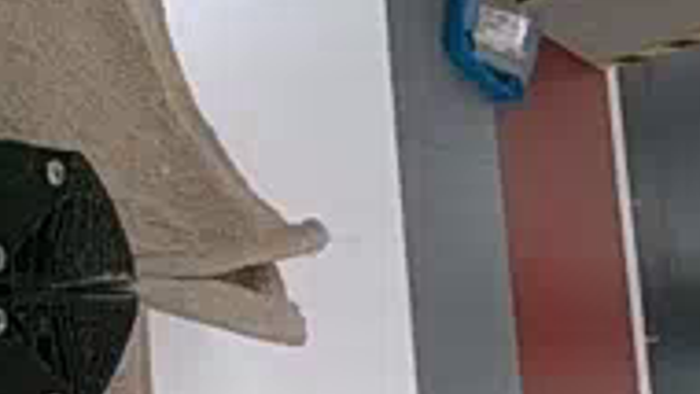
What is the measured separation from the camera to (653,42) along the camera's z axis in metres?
2.670

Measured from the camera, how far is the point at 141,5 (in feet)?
1.141

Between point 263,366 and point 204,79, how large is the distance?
0.145 metres

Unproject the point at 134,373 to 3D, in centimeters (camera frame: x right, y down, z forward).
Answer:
(-8.5, 7.1, 31.8)

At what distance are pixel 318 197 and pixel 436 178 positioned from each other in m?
1.546

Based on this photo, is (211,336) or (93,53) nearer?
(93,53)

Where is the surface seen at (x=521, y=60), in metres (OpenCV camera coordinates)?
(0.461, -0.359, 2.161)

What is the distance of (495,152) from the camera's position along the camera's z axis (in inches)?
88.01

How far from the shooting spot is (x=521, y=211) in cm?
228.8

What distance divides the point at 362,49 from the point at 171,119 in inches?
7.83

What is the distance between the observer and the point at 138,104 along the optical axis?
335 mm

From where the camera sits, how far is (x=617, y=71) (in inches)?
120.92

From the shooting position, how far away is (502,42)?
2.142 metres

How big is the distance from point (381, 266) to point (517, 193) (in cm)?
187.3

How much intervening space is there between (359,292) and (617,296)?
245.7 centimetres

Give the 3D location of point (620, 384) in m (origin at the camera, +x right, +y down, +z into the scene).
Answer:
(0.919, 0.636, 2.607)

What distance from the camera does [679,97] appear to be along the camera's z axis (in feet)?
11.998

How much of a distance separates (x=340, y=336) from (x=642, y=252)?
2775 millimetres

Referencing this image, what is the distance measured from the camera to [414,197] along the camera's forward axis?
1901 mm
